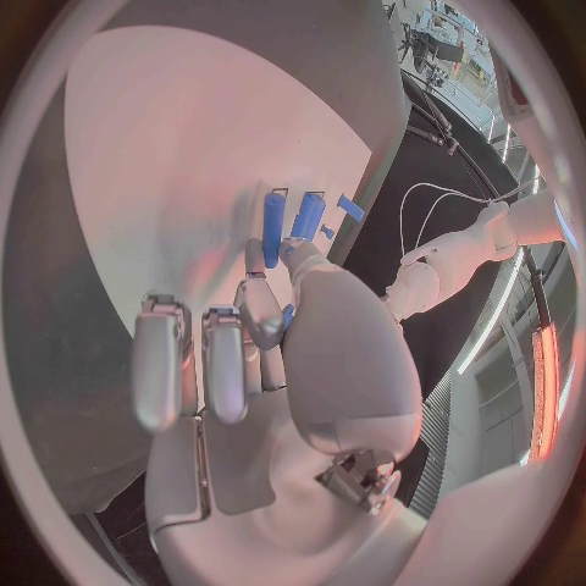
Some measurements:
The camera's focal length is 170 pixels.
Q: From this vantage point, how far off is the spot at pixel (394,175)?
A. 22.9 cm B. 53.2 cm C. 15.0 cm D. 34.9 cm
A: B.
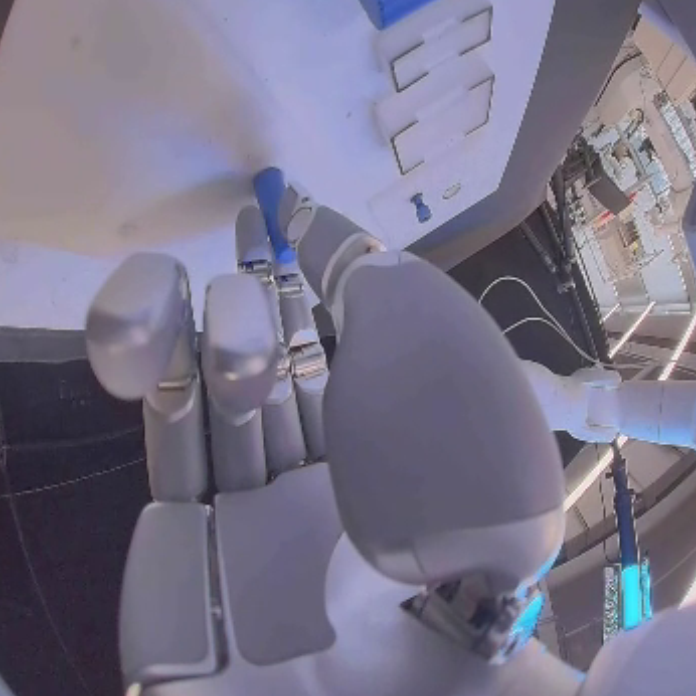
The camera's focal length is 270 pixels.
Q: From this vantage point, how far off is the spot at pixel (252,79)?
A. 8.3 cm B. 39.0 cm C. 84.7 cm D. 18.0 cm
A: A.
